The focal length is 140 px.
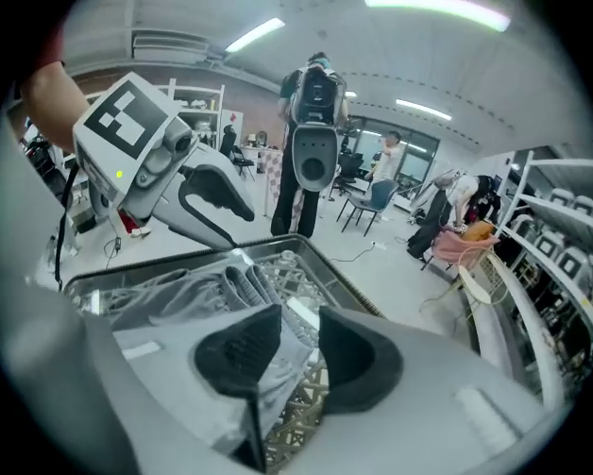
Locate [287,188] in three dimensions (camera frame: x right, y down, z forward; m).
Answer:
(-0.077, -0.418, 1.168)

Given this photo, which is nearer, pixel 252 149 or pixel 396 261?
pixel 396 261

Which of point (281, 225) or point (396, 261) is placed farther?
point (396, 261)

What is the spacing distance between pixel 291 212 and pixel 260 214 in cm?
79.1

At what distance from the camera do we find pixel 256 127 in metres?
3.563

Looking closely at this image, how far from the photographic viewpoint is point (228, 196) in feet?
0.539

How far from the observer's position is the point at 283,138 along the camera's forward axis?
4.410m

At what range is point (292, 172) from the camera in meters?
1.096

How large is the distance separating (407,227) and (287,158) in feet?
10.788

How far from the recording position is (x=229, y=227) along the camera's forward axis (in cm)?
161.4

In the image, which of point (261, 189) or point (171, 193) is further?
point (261, 189)

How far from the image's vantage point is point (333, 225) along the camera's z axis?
2100 millimetres

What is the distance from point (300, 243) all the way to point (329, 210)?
2333 mm

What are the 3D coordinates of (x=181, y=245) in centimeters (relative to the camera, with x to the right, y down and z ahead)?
(-115.7, 7.8, 121.2)

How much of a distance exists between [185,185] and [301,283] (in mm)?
248

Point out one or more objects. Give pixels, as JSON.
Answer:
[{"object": "cloth", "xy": [176, 288]}]

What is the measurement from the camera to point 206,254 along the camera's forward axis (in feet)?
0.911

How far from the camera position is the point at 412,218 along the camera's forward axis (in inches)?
133.73
